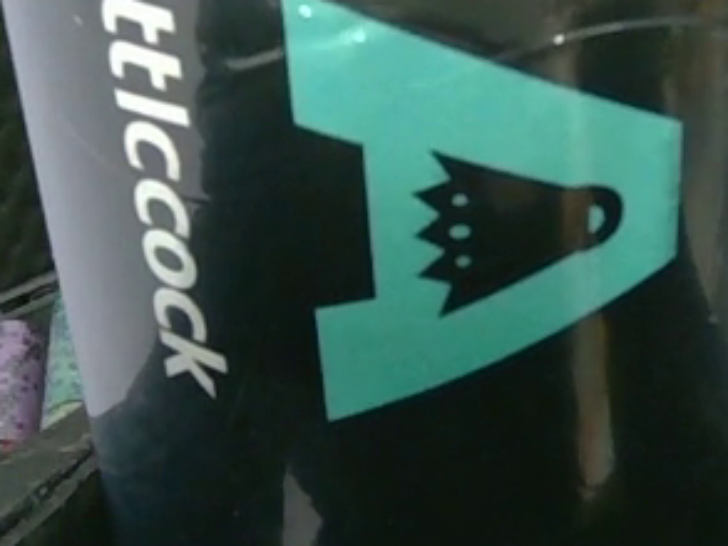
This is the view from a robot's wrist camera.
1. What's the camera's distance to the point at (60, 445)?
A: 6.3 centimetres
B: 10.5 centimetres
C: 3.8 centimetres
B
2. What's the camera's distance to the point at (667, 405)?
A: 22.3 centimetres
B: 7.3 centimetres
C: 12.7 centimetres
B
3. What's the camera's distance to the point at (58, 75)?
A: 10.6 centimetres
B: 4.7 centimetres
C: 7.1 centimetres
C
4. What's the camera's distance to the point at (527, 107)?
A: 1.3 centimetres
B: 2.8 centimetres
C: 13.0 centimetres
D: 6.1 centimetres
D
5. What's the camera's distance to the point at (682, 276)?
A: 10.1 centimetres
B: 6.8 centimetres
B
6. What's the camera's distance to the point at (612, 261)?
A: 6.6 centimetres
B: 4.7 centimetres
C: 9.3 centimetres
A
